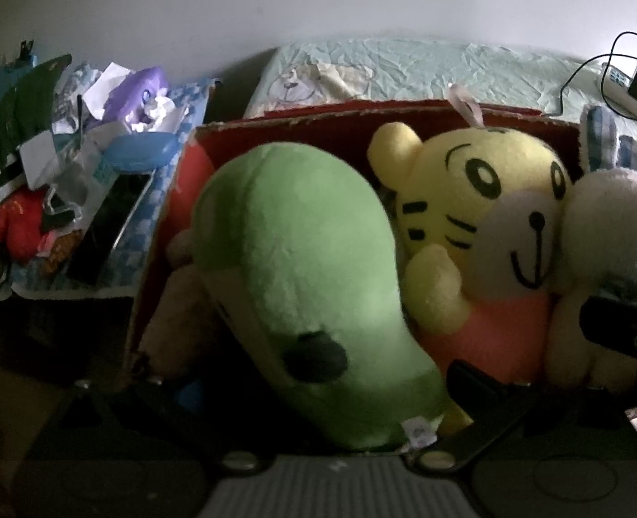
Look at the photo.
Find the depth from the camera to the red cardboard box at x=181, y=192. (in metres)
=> It's about 0.188m away.
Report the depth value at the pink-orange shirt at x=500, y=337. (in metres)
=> I'd say 0.149m.
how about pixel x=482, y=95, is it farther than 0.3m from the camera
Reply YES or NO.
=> YES
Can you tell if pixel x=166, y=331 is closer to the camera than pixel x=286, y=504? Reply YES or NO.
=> NO
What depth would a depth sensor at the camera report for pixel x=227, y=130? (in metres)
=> Pixel x=227, y=130 sits about 0.204m away.
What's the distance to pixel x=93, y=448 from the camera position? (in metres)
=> The camera is 0.053m from pixel x=93, y=448.
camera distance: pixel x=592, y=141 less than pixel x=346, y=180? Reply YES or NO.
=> NO
